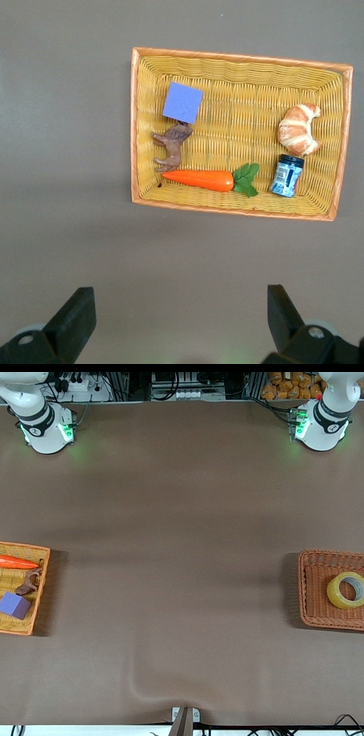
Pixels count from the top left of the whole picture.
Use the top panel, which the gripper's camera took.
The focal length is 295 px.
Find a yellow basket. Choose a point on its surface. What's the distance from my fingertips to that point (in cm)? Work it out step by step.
Where the fingertips would meet: at (182, 290), depth ≈ 16.4 cm
Yellow basket: at (147, 130), depth ≈ 56.9 cm
Ahead = object depth - fingertip depth = 56.9 - 16.4 = 40.5 cm
Right of the fingertips ≈ -9.5 cm
Down from the fingertips ≈ -16.3 cm
Total distance = √(ahead² + right² + down²) = √(40.5² + (-9.5)² + (-16.3)²) = 44.7 cm
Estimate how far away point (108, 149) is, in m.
0.600
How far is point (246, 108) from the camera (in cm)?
58.5
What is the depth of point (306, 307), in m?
0.640
